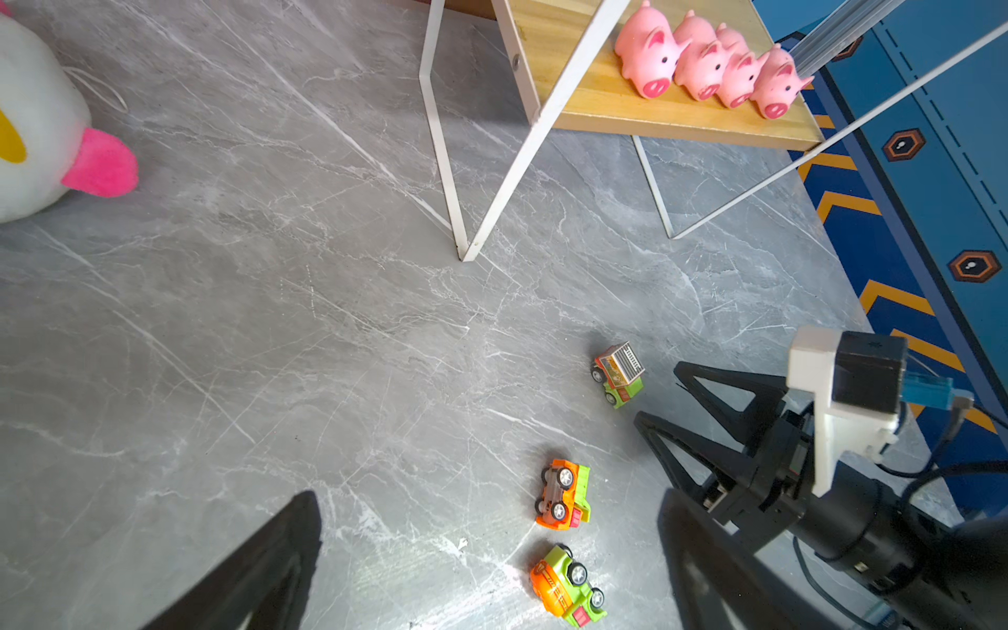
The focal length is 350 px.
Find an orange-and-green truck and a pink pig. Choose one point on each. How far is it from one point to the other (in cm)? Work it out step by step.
Orange-and-green truck: at (575, 602), depth ≈ 25.1 cm
Pink pig: at (649, 51), depth ≈ 20.3 cm
Offset in the image plane ≈ 33.6 cm
Depth offset = 25.1 − 20.3 = 4.8 cm
Straight-line distance = √(offset in the image plane² + depth offset²) = √(33.6² + 4.8²) = 33.9 cm
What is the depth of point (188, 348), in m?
0.233
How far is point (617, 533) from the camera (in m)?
0.303
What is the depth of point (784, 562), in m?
0.359
